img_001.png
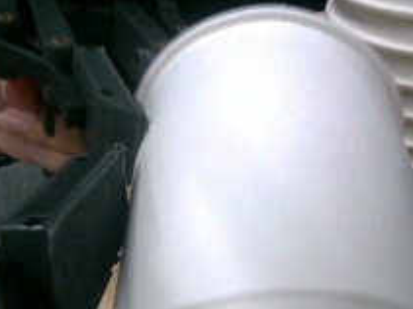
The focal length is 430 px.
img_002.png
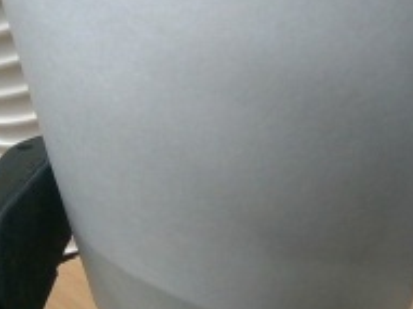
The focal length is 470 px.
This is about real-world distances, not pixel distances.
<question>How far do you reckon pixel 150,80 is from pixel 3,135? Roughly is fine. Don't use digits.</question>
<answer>seven inches</answer>
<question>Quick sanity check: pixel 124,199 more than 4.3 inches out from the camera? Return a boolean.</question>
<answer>false</answer>
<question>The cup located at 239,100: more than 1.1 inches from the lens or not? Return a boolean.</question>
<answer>true</answer>
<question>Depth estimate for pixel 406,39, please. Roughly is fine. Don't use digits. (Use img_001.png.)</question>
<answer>six inches</answer>
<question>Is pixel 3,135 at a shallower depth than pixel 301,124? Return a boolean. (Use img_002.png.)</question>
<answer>false</answer>
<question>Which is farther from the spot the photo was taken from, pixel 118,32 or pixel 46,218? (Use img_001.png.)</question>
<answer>pixel 118,32</answer>
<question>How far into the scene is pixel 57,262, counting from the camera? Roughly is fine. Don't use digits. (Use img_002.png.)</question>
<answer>three inches</answer>
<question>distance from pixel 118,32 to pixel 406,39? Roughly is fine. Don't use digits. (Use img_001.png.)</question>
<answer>five inches</answer>
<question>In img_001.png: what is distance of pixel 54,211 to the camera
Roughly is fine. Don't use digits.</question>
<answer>three inches</answer>
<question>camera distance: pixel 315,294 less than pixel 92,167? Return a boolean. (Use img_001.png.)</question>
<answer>true</answer>
